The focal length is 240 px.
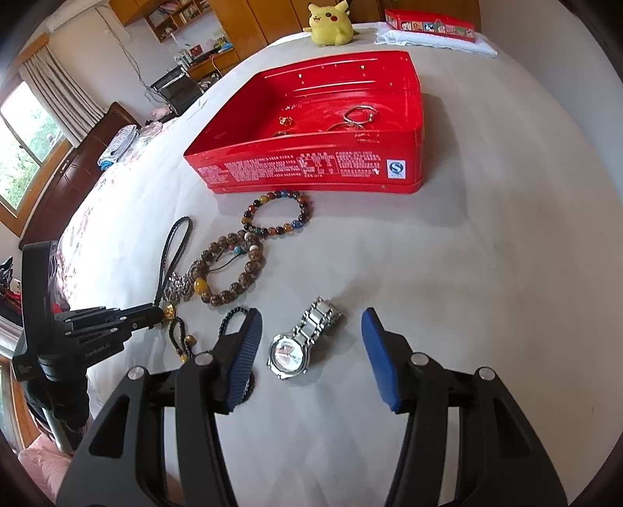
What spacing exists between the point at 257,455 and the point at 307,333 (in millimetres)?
107

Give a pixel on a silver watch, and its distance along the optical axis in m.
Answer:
(300, 343), 0.149 m

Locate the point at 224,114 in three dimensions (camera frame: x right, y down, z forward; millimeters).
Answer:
(-121, -196, 272)

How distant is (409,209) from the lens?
188 mm

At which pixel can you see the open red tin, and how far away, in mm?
[311, 171], 204 mm

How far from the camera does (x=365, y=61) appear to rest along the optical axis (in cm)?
25.8

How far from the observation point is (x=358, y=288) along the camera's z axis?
0.171m

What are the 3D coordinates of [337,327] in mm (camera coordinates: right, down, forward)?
(17, 50, 162)

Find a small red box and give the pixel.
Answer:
[428,24]

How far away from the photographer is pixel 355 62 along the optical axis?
0.265 metres

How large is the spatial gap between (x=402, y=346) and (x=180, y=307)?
21.2 centimetres

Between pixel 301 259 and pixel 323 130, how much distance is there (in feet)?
0.596

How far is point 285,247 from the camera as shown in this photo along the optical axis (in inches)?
8.12

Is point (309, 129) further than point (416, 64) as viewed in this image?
No

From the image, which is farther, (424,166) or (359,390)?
(424,166)

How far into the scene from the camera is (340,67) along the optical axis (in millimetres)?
278

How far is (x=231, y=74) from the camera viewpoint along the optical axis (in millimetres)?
608

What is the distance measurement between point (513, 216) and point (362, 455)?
0.736 ft

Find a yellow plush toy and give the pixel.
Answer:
(331, 24)

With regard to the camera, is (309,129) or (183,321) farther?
(309,129)

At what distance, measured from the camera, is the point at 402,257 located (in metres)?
0.172
